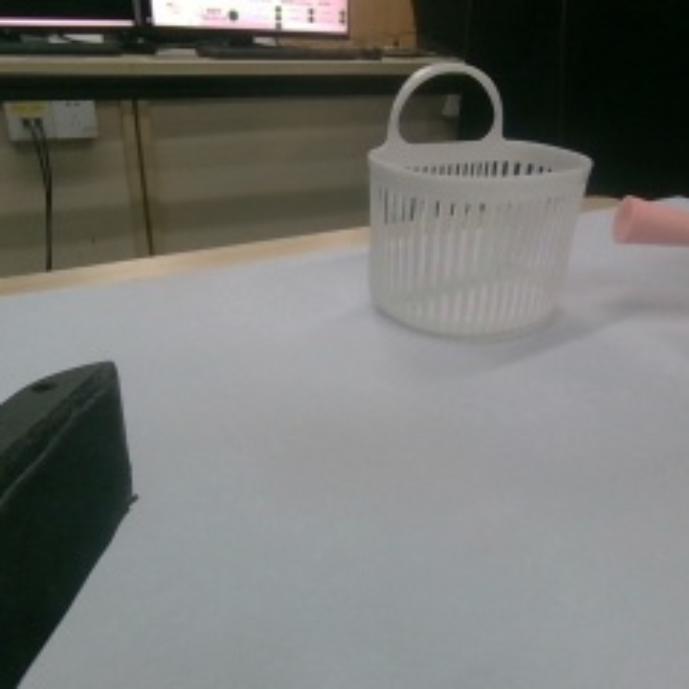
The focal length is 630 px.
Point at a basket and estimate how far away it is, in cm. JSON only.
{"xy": [475, 199], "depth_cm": 31.6}
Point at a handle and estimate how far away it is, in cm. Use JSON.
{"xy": [449, 67], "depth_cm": 37.0}
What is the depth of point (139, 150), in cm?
141.1
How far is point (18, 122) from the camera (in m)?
1.236
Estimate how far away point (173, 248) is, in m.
1.568
